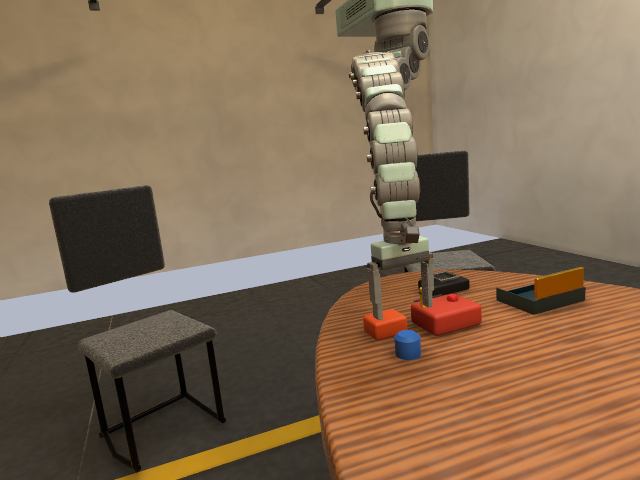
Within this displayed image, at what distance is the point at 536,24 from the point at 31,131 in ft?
16.649

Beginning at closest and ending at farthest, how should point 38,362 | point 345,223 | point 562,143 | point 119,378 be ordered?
1. point 119,378
2. point 38,362
3. point 562,143
4. point 345,223

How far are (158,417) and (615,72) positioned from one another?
423.1 cm

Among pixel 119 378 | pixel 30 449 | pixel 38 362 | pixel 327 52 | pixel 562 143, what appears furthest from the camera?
pixel 327 52

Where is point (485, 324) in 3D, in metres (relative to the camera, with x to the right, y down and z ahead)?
(0.406, 0.208, 1.088)

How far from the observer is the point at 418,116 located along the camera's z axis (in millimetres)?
5970

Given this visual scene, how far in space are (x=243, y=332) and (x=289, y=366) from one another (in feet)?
2.203

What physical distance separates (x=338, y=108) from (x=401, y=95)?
480.2 cm

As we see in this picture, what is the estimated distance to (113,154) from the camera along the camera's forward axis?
4707mm

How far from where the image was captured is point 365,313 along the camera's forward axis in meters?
1.229

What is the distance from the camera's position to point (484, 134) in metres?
5.179

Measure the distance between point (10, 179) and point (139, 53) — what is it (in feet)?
5.958

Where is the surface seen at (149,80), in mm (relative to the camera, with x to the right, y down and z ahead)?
(-1816, -1699, 4719)

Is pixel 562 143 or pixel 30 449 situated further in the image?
pixel 562 143

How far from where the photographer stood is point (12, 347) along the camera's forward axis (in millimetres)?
3277

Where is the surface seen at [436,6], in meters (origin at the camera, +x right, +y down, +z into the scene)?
(1.474, -2.954, 5.605)

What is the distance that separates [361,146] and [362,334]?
4.879 metres

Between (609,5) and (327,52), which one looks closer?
(609,5)

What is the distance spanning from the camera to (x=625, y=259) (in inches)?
151.37

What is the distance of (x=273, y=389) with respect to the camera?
2.367 meters

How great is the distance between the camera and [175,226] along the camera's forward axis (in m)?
5.054

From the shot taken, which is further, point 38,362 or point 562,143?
point 562,143

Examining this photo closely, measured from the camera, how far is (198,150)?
5013 mm
